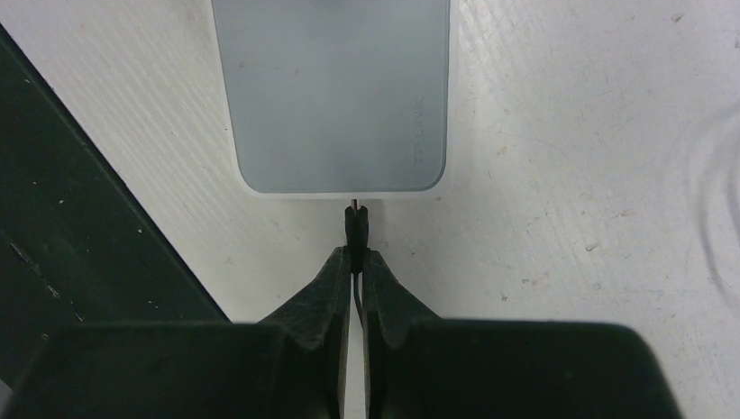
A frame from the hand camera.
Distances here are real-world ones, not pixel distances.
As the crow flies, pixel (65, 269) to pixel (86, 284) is 1.1cm.
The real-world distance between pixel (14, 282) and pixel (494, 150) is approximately 21.6cm.
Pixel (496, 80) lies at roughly 12.7cm from the camera.
